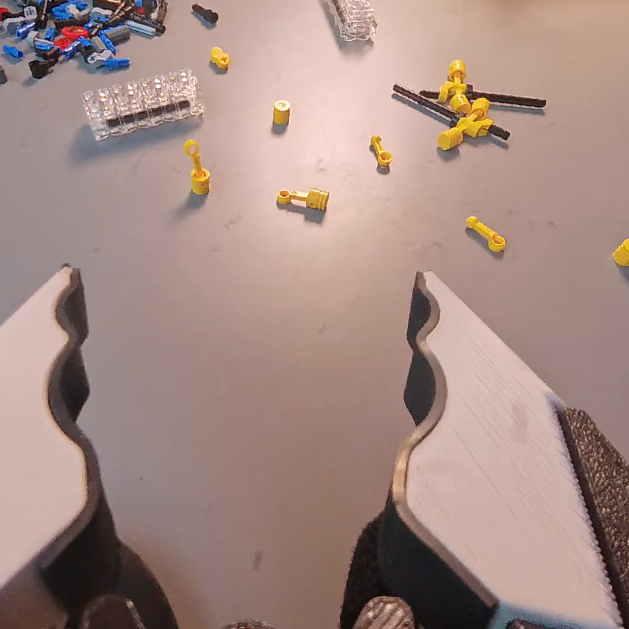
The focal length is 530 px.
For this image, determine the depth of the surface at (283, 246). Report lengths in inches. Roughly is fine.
The surface at (283, 246) sits about 10 inches away.
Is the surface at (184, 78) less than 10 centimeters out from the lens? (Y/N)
N
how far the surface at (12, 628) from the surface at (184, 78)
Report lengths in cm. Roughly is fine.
Just about 30 centimeters.
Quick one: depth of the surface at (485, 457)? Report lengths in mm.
Roughly 83 millimeters.
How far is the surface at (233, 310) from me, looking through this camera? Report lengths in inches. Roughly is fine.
9 inches, roughly.
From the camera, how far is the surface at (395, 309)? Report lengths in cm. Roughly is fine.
Looks like 25 centimeters.
